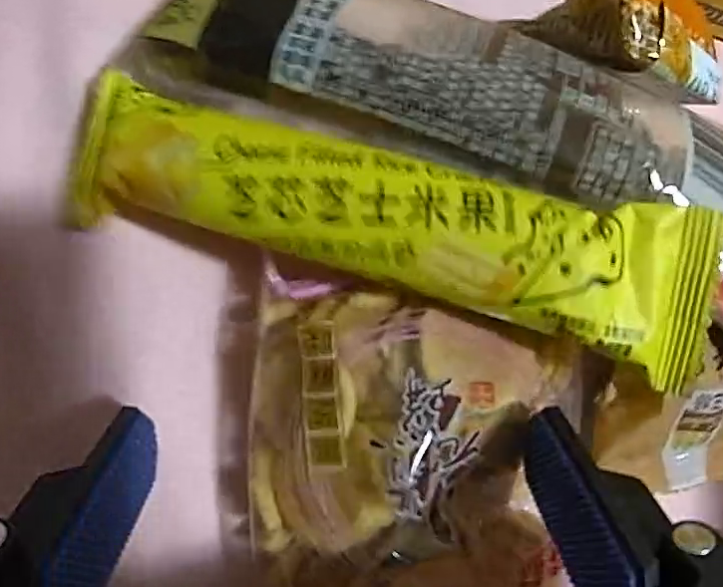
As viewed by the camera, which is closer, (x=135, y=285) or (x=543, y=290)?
(x=543, y=290)

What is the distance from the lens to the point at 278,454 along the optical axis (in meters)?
0.115

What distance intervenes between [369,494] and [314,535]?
1.4 centimetres

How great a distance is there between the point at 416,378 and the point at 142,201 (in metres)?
0.066

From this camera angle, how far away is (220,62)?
12.2 centimetres

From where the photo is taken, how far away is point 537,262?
0.344 feet

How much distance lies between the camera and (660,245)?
106 mm

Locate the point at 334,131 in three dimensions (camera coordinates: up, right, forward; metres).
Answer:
(0.034, -0.005, 0.124)

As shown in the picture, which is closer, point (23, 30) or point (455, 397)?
point (455, 397)

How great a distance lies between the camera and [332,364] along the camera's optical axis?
115mm

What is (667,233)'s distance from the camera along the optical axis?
10.7 centimetres

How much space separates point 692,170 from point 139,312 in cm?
12.5

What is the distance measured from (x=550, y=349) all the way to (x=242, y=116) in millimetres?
81

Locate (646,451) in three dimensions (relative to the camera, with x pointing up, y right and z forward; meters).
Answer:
(-0.039, 0.069, 0.133)

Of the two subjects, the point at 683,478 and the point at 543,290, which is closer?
the point at 543,290

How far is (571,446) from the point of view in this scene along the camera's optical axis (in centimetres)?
10.0

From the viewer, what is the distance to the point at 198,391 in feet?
0.432

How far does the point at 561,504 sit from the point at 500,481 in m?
0.018

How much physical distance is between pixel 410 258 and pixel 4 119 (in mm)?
108

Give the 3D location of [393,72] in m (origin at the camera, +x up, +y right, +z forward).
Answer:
(0.044, 0.007, 0.117)

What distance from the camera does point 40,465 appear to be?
11.9 centimetres
